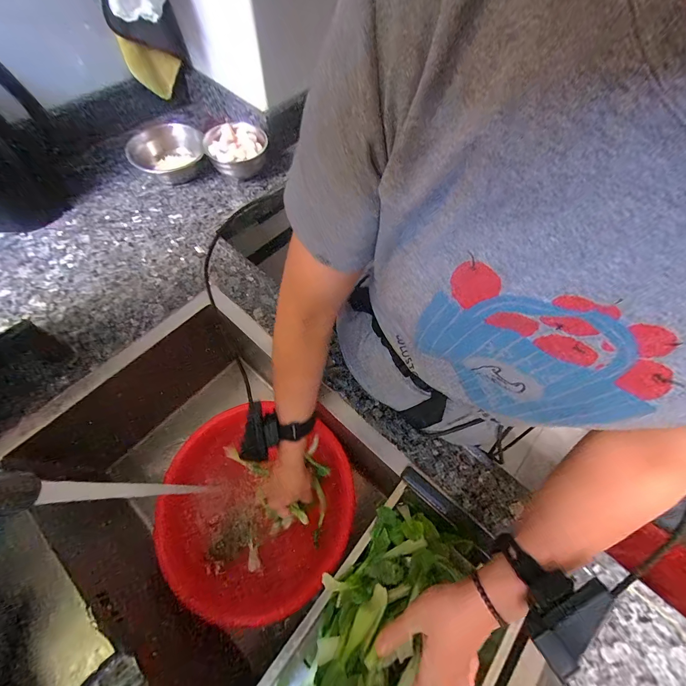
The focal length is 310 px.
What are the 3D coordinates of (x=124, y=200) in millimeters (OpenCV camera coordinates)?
(-440, -288, 620)

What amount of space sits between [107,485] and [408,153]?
0.694m

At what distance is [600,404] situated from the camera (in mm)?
194

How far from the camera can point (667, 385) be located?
6.50 inches

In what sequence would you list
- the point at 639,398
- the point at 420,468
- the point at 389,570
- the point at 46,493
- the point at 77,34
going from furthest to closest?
1. the point at 77,34
2. the point at 46,493
3. the point at 420,468
4. the point at 389,570
5. the point at 639,398

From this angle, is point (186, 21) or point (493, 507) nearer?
point (493, 507)

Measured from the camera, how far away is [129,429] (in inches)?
22.75

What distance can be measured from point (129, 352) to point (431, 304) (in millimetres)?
475

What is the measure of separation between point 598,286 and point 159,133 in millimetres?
824

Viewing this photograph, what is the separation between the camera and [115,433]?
0.561 meters

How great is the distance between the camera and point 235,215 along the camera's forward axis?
62.0 centimetres

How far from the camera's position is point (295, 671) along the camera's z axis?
0.373 metres

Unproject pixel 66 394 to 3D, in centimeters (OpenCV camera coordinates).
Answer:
(-39.8, 7.4, 44.3)

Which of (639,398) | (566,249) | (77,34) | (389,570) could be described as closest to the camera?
(566,249)

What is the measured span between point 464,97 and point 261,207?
58.6 centimetres

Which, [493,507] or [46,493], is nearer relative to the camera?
[493,507]

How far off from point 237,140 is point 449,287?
0.633 m

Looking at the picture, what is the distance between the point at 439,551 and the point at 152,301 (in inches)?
22.57

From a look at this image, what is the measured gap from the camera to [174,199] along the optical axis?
626 mm

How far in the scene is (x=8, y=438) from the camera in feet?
1.340

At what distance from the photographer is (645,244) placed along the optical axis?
128mm

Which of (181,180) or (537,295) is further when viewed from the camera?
(181,180)

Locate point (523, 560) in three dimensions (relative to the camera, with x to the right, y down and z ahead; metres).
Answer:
(0.168, 0.203, 0.287)
